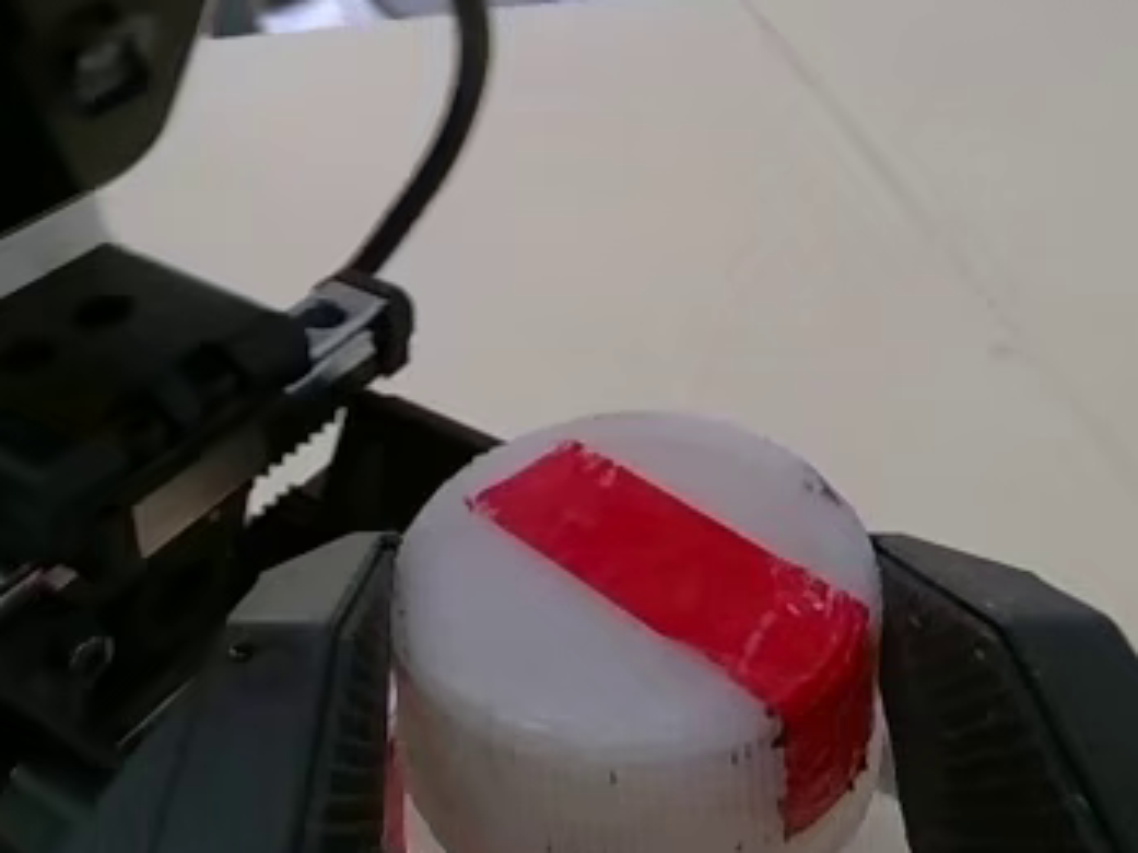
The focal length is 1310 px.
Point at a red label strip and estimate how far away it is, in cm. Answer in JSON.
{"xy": [772, 624], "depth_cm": 9.1}
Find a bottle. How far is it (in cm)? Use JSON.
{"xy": [641, 746], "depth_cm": 8.6}
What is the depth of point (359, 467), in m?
0.169
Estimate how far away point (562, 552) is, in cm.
9.8
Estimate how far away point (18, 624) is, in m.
0.129
